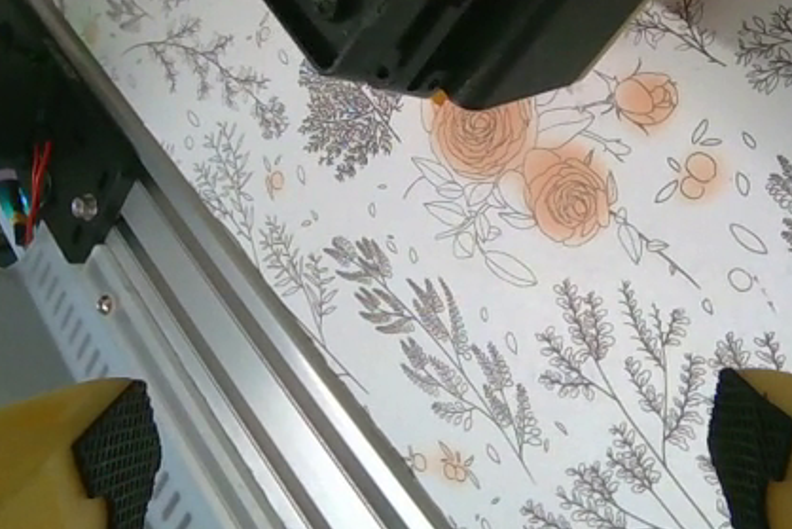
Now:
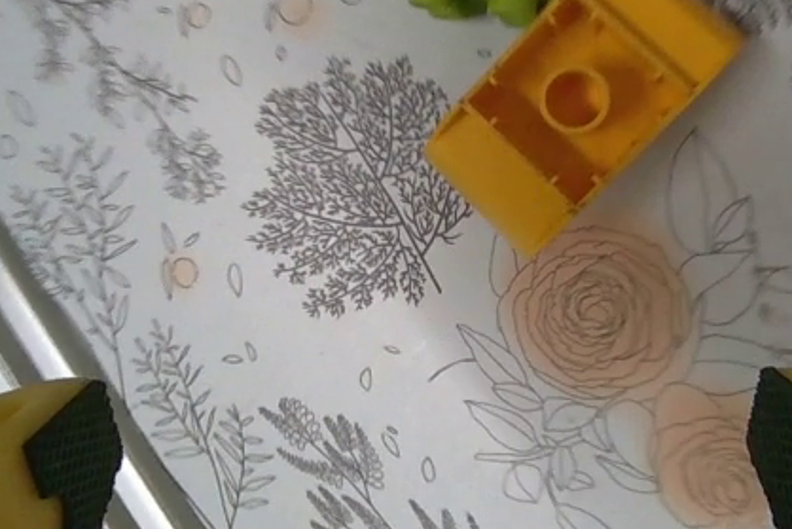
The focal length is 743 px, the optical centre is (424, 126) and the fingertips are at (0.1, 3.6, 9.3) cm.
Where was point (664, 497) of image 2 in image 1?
[540, 226]
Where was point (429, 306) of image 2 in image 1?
[395, 152]
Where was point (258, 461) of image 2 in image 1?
[327, 282]
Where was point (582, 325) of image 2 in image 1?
[474, 132]
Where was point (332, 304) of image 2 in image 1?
[349, 170]
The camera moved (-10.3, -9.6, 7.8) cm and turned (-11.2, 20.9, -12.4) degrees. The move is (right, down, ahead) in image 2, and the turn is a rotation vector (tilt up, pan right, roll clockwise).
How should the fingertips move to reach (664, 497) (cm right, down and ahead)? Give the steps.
Same point in image 1: (540, 226)
Lens distortion: small
Corrected for the turn = (540, 226) rotated by (11.2, -20.9, 12.4) degrees = (259, 73)
Disparity in y = 73 - 497 = -424 px
Pixels from centre = 73 - 126 = -53 px
Depth = (focal length * move down - pixels from centre * move ahead) / disparity = (743 * (-9.6) - (-53) * 7.8) / (-424) = (-7132.8 - (-413.4)) / (-424) = -6719.4 / (-424) = 15.8 cm
Right of the camera = (x - centre x) * depth / focal length = (664 - 424) * 15.8 / 743 = 5.1 cm
Down from the camera = (y - centre y) * depth / focal length = (497 - 126) * 15.8 / 743 = 7.9 cm
Offset = (right, down, depth) - fingertips = (5.1, 7.9, 15.8) - (0.1, 3.6, 9.3) = (5.0, 4.3, 6.5) cm
Between the fingers? no
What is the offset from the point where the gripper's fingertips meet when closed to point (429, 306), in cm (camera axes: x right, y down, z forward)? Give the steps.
Same point in image 1: (395, 152)
Lens distortion: small
Corrected for the turn = (395, 152) rotated by (11.2, -20.9, 12.4) degrees = (117, -38)
Disparity in y = -38 - 306 = -344 px
Pixels from centre = -38 - 126 = -164 px
Depth = (focal length * move down - pixels from centre * move ahead) / disparity = (743 * (-9.6) - (-164) * 7.8) / (-344) = (-7132.8 - (-1279.2)) / (-344) = -5853.6 / (-344) = 17.0 cm
Right of the camera = (x - centre x) * depth / focal length = (429 - 424) * 17.0 / 743 = 0.1 cm
Down from the camera = (y - centre y) * depth / focal length = (306 - 126) * 17.0 / 743 = 4.1 cm
Offset = (right, down, depth) - fingertips = (0.1, 4.1, 17.0) - (0.1, 3.6, 9.3) = (0.0, 0.5, 7.7) cm
Between the fingers? no
